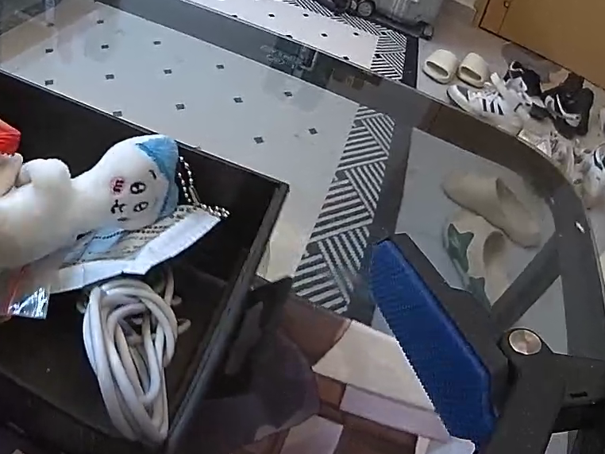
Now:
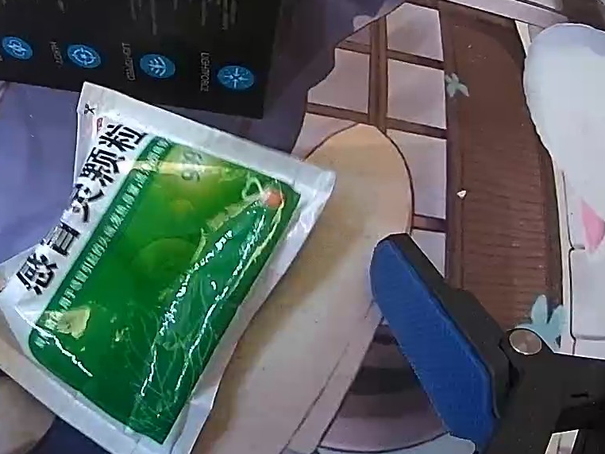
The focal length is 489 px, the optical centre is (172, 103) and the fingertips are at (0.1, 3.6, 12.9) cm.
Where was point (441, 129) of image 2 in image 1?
out of view
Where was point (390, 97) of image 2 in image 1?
out of view
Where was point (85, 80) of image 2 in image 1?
[16, 447]
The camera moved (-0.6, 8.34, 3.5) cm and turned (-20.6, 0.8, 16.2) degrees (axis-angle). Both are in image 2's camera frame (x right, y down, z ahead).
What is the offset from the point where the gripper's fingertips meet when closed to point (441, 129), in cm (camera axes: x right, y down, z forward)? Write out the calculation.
Same point in image 1: out of view, so can't triangulate
Estimated depth ≈ 13.8 cm
Right of the camera ≈ 8.6 cm
Down from the camera ≈ 0.8 cm
Offset = (right, down, depth) - fingertips = (8.6, 0.8, 13.8) - (0.1, 3.6, 12.9) = (8.5, -2.8, 0.9) cm
Is that point where the fingertips would close? no
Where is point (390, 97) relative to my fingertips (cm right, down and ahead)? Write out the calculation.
Same point in image 1: out of view, so can't triangulate
Estimated depth ≈ 14.6 cm
Right of the camera ≈ 7.0 cm
Down from the camera ≈ -0.2 cm
Offset = (right, down, depth) - fingertips = (7.0, -0.2, 14.6) - (0.1, 3.6, 12.9) = (6.9, -3.8, 1.7) cm
Is that point where the fingertips would close? no
